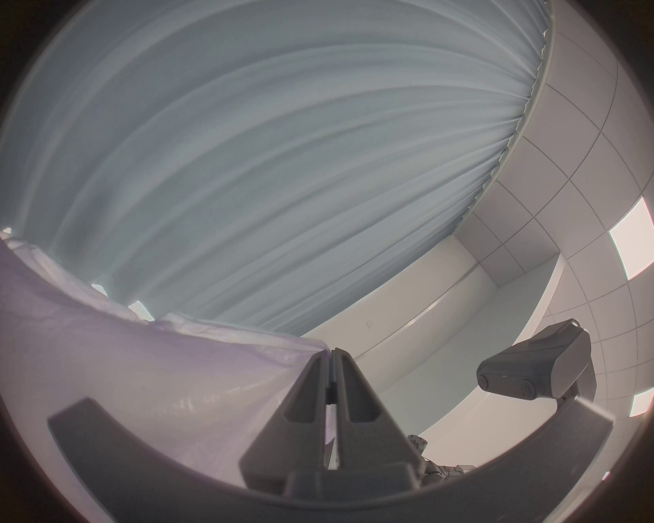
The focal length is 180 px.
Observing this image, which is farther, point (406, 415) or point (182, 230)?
point (406, 415)

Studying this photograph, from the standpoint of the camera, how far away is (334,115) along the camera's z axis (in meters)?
0.336

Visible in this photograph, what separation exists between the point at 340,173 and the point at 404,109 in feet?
0.931

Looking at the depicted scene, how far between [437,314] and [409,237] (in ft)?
4.082

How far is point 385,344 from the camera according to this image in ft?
6.047

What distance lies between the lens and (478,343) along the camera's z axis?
1.566 metres

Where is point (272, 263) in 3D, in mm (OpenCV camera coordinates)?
(-217, 6, 678)

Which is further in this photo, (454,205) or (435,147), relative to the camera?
(454,205)

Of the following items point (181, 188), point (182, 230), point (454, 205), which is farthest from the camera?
point (454, 205)

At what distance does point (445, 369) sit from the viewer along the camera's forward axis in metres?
1.528

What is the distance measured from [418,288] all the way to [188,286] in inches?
85.75

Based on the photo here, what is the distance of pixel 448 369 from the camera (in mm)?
1509

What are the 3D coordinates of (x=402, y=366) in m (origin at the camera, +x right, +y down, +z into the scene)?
(0.856, 1.190, 1.733)

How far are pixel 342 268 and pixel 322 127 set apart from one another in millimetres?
764

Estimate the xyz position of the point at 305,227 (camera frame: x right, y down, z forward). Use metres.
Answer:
(-0.073, -0.115, 0.584)

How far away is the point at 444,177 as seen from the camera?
0.795 metres

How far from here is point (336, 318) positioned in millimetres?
1990

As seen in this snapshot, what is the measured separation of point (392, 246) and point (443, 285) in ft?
4.297

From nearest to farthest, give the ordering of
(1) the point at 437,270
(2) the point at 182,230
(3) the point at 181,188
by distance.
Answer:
(3) the point at 181,188 < (2) the point at 182,230 < (1) the point at 437,270

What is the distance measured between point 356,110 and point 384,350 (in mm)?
2097

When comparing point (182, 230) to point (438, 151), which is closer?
point (182, 230)

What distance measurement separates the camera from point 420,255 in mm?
2023

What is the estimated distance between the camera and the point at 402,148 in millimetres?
507
